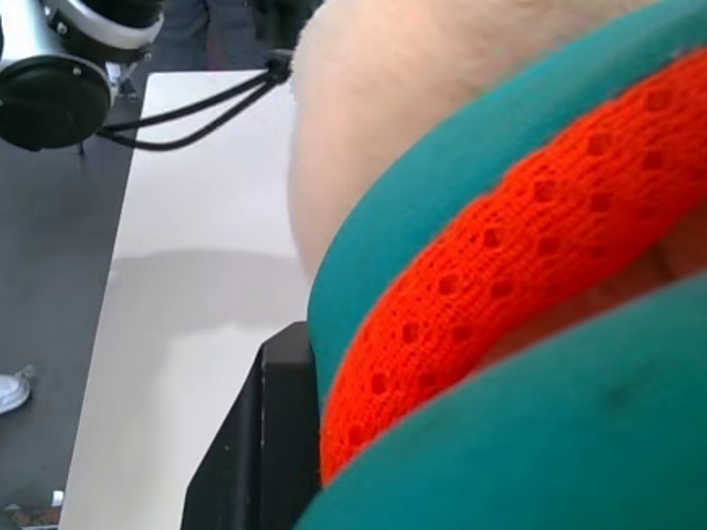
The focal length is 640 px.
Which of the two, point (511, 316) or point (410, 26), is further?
point (410, 26)

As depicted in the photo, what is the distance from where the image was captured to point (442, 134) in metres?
0.068

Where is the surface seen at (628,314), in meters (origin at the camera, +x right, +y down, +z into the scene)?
(0.023, 0.004, 0.056)

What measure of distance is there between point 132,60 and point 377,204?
30.1 cm

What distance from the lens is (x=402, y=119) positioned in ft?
0.296

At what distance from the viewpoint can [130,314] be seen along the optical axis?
381 mm

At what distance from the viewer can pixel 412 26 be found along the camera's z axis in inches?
3.49

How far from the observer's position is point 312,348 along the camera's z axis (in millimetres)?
77

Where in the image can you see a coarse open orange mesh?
[556, 220]

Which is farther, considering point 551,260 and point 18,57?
point 18,57

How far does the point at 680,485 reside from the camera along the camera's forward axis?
1.93 inches

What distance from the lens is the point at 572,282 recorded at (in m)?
0.062

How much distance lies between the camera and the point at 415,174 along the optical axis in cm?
6.5

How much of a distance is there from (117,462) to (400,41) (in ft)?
0.929

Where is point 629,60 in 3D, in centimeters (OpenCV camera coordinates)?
(2.4, -1.8, 5.8)

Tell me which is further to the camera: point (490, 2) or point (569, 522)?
point (490, 2)
